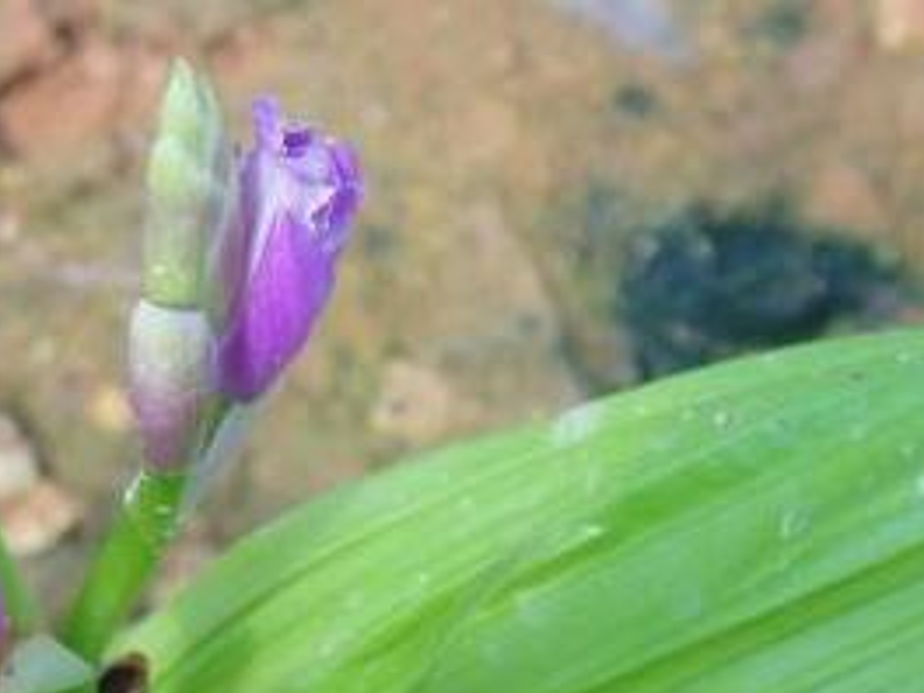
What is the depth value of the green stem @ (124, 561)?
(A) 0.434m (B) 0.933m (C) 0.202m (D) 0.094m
A
